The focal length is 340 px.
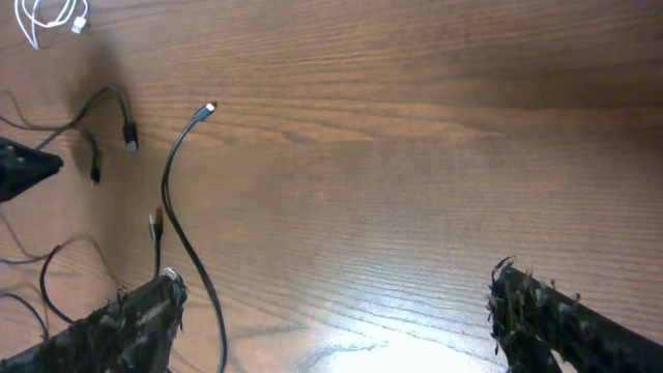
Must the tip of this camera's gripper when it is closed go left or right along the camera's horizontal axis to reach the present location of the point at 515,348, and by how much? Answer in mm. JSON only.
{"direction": "right", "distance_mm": 47}

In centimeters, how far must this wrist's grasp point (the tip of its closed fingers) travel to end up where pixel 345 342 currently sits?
23.3

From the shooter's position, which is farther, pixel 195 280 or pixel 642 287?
pixel 195 280

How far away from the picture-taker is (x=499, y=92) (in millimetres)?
274

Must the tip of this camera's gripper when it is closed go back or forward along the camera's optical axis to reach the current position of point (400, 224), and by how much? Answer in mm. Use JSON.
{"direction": "forward", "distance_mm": 200}

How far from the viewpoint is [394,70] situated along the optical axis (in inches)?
12.41

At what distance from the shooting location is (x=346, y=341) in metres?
0.301

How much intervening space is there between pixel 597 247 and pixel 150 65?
1.765 ft

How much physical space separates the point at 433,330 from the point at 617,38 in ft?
0.854

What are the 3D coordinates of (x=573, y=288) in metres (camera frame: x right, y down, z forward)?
(0.175, 0.074, 0.237)

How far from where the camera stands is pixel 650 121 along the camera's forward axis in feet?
0.758

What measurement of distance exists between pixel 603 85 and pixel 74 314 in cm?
65.6

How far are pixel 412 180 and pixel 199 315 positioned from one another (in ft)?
0.908

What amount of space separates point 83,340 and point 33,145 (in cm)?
69.4

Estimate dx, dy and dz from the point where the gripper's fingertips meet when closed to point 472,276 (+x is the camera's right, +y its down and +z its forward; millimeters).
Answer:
(115, 38, 171)

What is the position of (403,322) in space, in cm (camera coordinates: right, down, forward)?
(6.3, 11.7, 28.3)

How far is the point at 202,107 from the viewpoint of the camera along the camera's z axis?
414mm

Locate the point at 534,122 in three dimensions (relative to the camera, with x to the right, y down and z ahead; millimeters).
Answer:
(160, -48, 261)

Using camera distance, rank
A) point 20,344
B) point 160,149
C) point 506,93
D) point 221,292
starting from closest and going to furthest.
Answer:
1. point 506,93
2. point 221,292
3. point 160,149
4. point 20,344

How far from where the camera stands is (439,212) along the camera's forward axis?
0.282m

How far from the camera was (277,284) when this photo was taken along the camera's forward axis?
1.110 feet

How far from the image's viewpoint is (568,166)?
0.248 m

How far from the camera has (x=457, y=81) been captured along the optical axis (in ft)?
0.950

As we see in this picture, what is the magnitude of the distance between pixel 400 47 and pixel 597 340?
301 mm

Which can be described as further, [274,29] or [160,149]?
[160,149]

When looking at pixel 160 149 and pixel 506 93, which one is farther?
pixel 160 149

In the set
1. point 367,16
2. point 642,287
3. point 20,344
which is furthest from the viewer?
point 20,344
